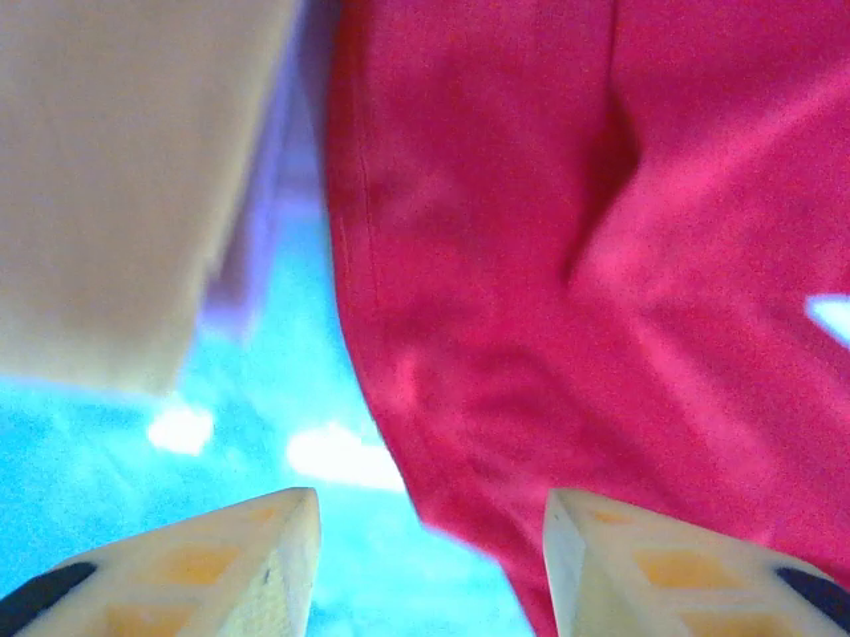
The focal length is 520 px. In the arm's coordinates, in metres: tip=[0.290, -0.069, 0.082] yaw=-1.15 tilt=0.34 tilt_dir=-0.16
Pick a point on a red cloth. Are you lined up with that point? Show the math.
Red cloth: at (589, 198)
Where the gripper would land: (390, 365)
Gap right in the image ≈ 0.060 m
Gap up in the image ≈ 0.051 m
Image right, in the arm's axes = (cos(yaw), sin(yaw)) = (cos(-1.15), sin(-1.15)) = (0.408, -0.913)
Image up, in the arm's axes = (-sin(yaw), cos(yaw)) = (0.913, 0.408)
Move = gap right · image right + gap up · image up = 0.060 · (0.408, -0.913) + 0.051 · (0.913, 0.408) = (0.071, -0.034) m
Target = tip + move = (0.290, -0.069) + (0.071, -0.034) = (0.361, -0.103) m
Length of the move = √(0.071² + (-0.034)²) = 0.079 m
Lined up (within 0.02 m)? 0.079 ≥ 0.02, so no
